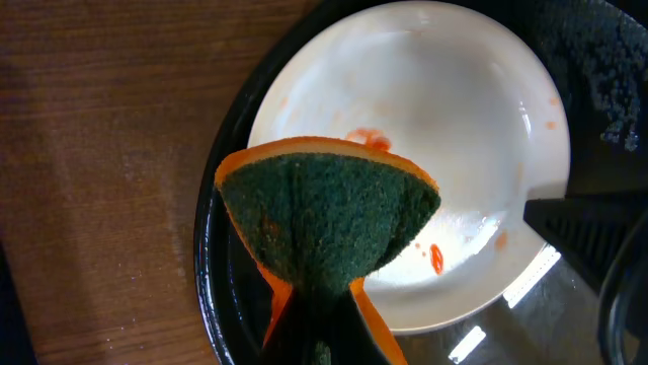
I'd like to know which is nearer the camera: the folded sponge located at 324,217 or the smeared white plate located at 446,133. folded sponge
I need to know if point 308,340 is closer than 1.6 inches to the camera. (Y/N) N
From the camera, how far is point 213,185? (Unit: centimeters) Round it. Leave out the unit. 18
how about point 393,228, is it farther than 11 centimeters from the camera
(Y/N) N
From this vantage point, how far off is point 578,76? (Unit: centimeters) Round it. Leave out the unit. 20
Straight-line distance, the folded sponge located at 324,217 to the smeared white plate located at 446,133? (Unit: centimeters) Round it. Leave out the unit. 15
